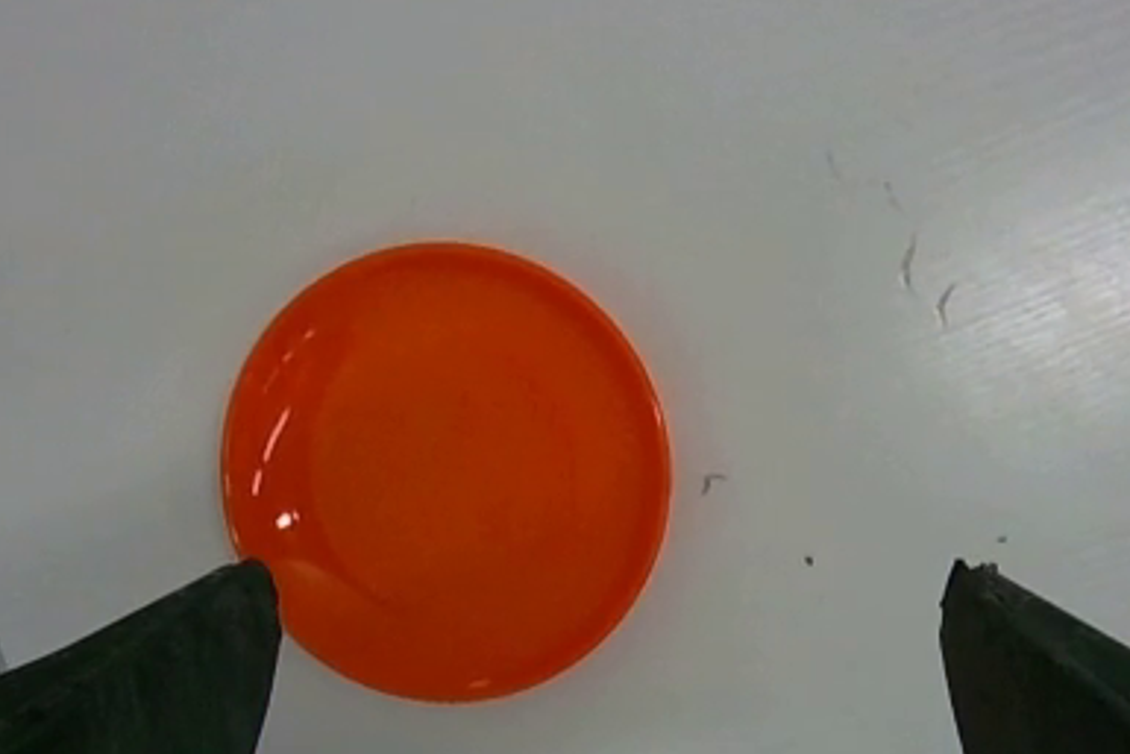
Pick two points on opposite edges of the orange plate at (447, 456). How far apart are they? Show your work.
Actual size ≈ 15.1 cm
Edges: (324, 277), (571, 661)
Size in pixels = √((571 - 324)² + (661 - 277)²) = 457 px
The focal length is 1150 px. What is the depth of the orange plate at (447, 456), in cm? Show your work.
Distance = focal length · actual size / size in pixels = 1150 · 15.1 / 457 = 38.0 cm
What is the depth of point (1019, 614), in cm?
12.1
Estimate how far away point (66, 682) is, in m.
0.102
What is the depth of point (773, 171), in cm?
37.8
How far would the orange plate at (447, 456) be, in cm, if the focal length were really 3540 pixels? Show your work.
Distance = focal length · actual size / size in pixels = 3540 · 15.1 / 457 = 117.0 cm
